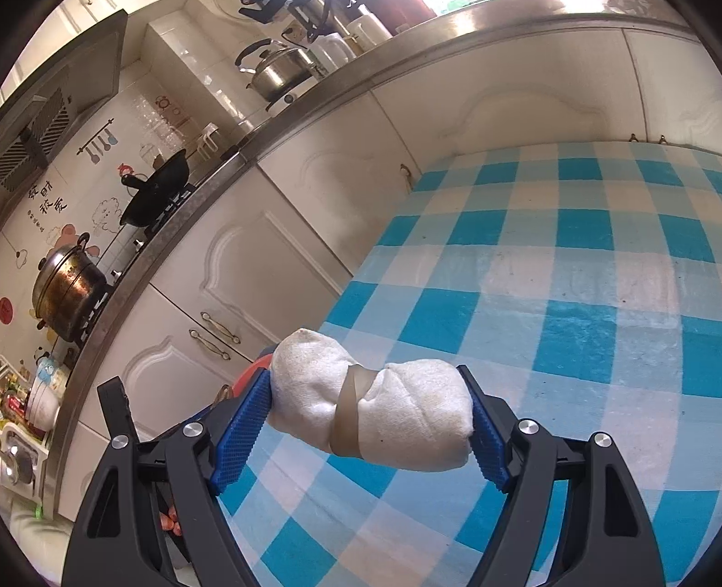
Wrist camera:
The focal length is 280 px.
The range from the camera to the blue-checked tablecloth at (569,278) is 17.0 centimeters.
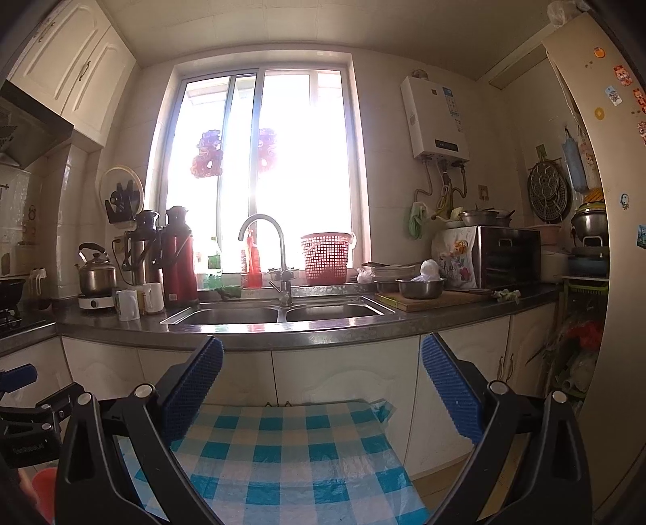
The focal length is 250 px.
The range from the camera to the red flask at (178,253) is 87.0 centimeters.
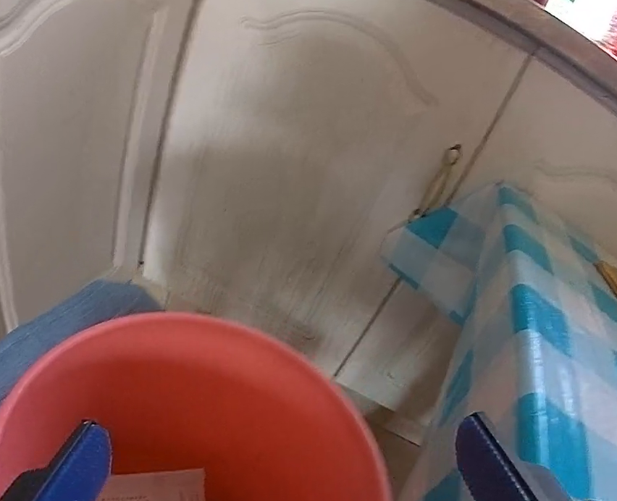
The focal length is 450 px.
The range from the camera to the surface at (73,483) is 8.0 centimeters.
